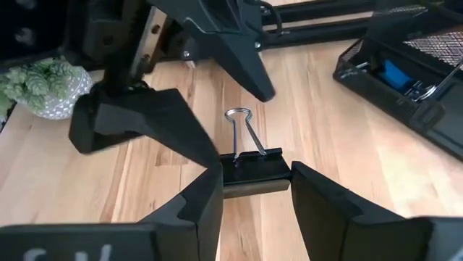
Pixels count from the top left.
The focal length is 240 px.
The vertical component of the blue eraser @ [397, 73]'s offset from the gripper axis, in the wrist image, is twenty-four millimetres up.
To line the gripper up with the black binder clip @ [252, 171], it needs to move three millimetres to the left.
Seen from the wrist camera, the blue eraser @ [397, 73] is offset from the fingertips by one hundred seventy millimetres to the right.
